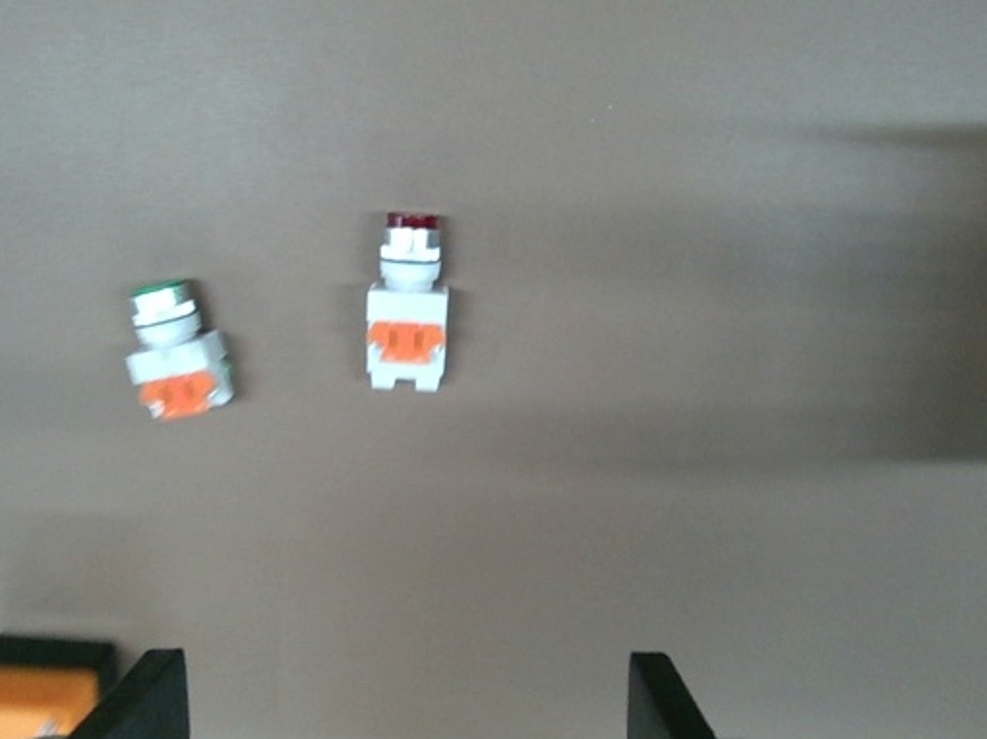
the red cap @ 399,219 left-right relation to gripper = left
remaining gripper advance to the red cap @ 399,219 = 18.9 cm
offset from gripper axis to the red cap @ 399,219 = left by 1.5 cm, up by 13.3 cm
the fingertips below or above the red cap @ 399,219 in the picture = below
